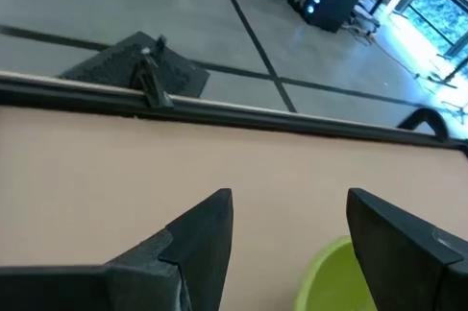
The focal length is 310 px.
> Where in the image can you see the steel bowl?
not visible
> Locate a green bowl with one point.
(x=340, y=281)
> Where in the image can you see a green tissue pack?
can't see any green tissue pack
